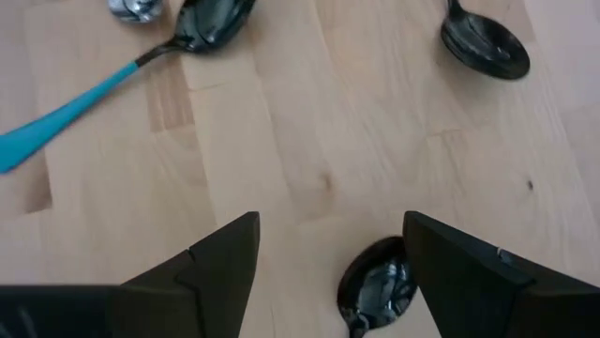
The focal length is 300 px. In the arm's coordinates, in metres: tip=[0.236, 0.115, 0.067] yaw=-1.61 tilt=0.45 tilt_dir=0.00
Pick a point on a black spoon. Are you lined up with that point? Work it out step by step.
Black spoon: pixel (480, 41)
Spot straight below the gripper: (321, 212)
Error right in the picture ≈ 0.094 m
Error up in the picture ≈ 0.101 m
Picture right, in the arm's axes = (cos(yaw), sin(yaw)) = (cos(-1.61), sin(-1.61)) = (-0.039, -0.999)
Picture up, in the arm's axes = (-sin(yaw), cos(yaw)) = (0.999, -0.039)
Move = error right · picture right + error up · picture up = 0.094 · (-0.039, -0.999) + 0.101 · (0.999, -0.039) = (0.097, -0.098) m
New position = tip + move = (0.236, 0.115) + (0.097, -0.098) = (0.333, 0.017) m
Distance to move = √(0.097² + (-0.098)²) = 0.138 m
Lined up (within 0.02 m)? 0.138 ≥ 0.02, so no
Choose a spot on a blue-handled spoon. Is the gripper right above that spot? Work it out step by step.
Blue-handled spoon: pixel (211, 20)
Spot straight below the gripper: (321, 212)
Error right in the picture ≈ -0.066 m
Error up in the picture ≈ 0.113 m
Picture right, in the arm's axes = (cos(yaw), sin(yaw)) = (cos(-1.61), sin(-1.61)) = (-0.039, -0.999)
Picture up, in the arm's axes = (-sin(yaw), cos(yaw)) = (0.999, -0.039)
Move = error right · picture right + error up · picture up = -0.066 · (-0.039, -0.999) + 0.113 · (0.999, -0.039) = (0.115, 0.062) m
New position = tip + move = (0.236, 0.115) + (0.115, 0.062) = (0.351, 0.177) m
Distance to move = √(0.115² + 0.062²) = 0.131 m
Lined up (within 0.02 m)? 0.131 ≥ 0.02, so no
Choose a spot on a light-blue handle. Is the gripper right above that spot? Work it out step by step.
Light-blue handle: pixel (23, 141)
Spot straight below the gripper: (321, 212)
Error right in the picture ≈ -0.182 m
Error up in the picture ≈ 0.041 m
Picture right, in the arm's axes = (cos(yaw), sin(yaw)) = (cos(-1.61), sin(-1.61)) = (-0.039, -0.999)
Picture up, in the arm's axes = (-sin(yaw), cos(yaw)) = (0.999, -0.039)
Move = error right · picture right + error up · picture up = -0.182 · (-0.039, -0.999) + 0.041 · (0.999, -0.039) = (0.048, 0.180) m
New position = tip + move = (0.236, 0.115) + (0.048, 0.180) = (0.284, 0.295) m
Distance to move = √(0.048² + 0.180²) = 0.186 m
Lined up (within 0.02 m)? 0.186 ≥ 0.02, so no
